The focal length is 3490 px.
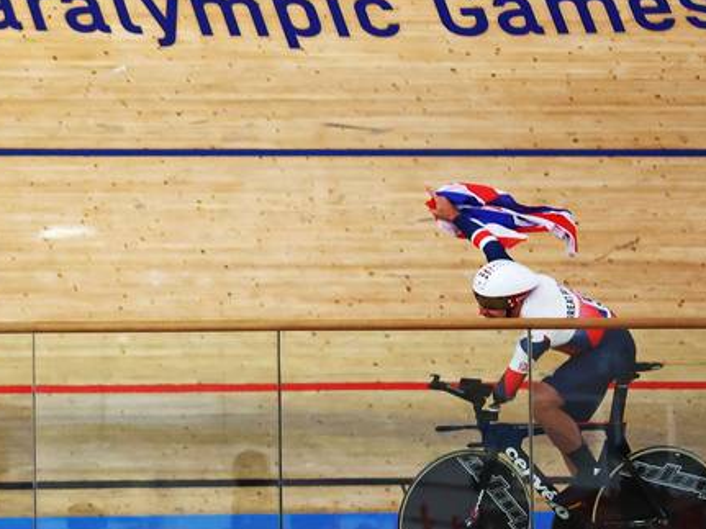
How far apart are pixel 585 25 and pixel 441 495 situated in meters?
5.57

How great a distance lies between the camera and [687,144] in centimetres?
1834

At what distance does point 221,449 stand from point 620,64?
5.85m

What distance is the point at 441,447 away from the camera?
43.5 feet

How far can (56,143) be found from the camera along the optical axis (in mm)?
17867

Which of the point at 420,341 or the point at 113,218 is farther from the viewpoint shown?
the point at 113,218

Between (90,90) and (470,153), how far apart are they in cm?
200

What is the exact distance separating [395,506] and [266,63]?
5335mm

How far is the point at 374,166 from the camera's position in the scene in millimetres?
18064

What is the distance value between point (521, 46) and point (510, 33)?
92 mm

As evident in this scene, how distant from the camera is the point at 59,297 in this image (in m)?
17.7

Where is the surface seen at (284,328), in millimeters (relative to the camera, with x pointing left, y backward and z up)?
(265, -13444, -246)

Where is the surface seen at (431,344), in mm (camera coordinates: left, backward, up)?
(-299, -13306, -306)

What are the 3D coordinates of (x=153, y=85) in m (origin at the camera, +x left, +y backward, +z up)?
(1.03, -18.03, 0.92)

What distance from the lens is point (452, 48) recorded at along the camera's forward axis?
18.3 meters

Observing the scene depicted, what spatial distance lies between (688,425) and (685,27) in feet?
18.0

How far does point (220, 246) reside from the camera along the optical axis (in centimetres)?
1790

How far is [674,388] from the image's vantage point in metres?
13.3

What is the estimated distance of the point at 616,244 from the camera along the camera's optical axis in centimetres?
1818

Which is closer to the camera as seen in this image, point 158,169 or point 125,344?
point 125,344

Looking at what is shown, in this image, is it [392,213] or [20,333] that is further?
[392,213]
